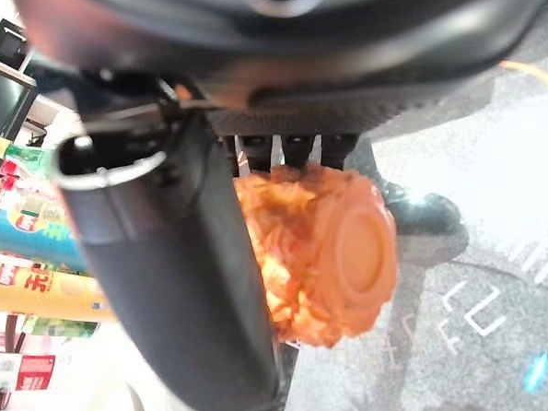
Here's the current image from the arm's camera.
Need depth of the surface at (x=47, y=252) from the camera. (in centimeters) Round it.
37 cm, roughly.
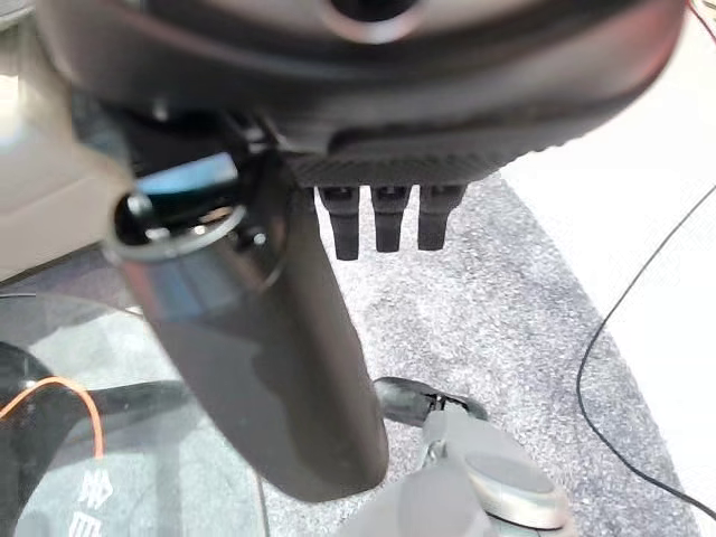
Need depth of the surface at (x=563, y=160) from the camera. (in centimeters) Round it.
65 cm, roughly.
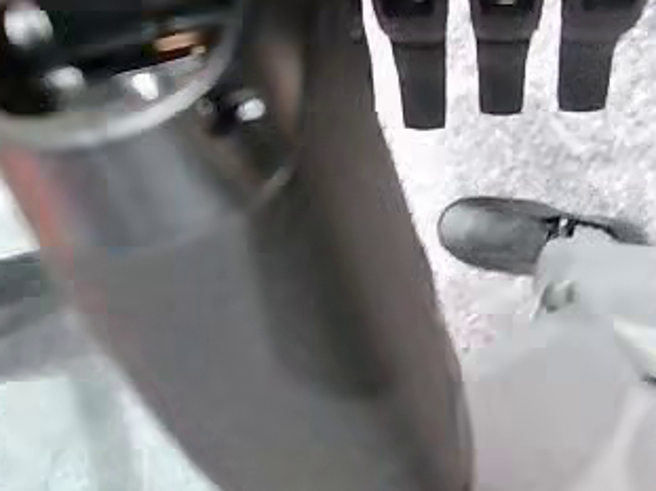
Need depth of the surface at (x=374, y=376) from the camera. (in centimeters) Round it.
8 cm, roughly.
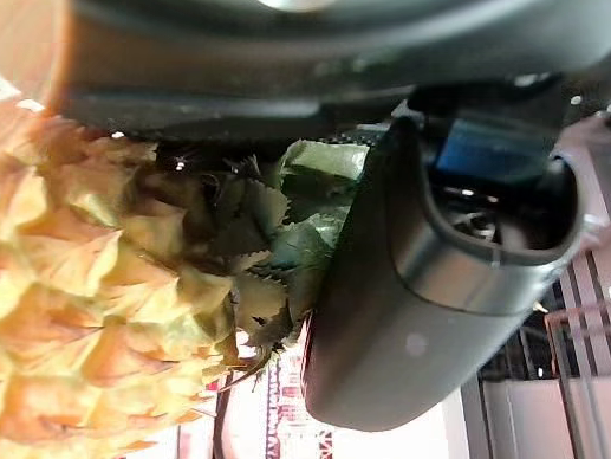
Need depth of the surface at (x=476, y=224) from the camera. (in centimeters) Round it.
5 cm, roughly.
